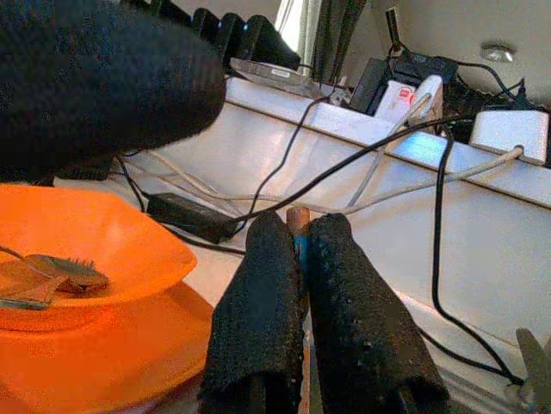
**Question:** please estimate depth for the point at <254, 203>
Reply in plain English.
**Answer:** Roughly 50.1 cm from the viewpoint.

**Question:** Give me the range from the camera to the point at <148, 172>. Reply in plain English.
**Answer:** Close to 61.3 cm.

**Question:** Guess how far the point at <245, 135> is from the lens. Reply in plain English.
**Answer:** About 54.5 cm from the camera.

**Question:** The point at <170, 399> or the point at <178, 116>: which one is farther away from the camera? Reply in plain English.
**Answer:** The point at <170, 399> is more distant.

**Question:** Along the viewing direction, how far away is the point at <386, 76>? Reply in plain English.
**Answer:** I'd say 50.1 cm.

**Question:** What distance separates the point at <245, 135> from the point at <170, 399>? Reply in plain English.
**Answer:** I'd say 40.1 cm.

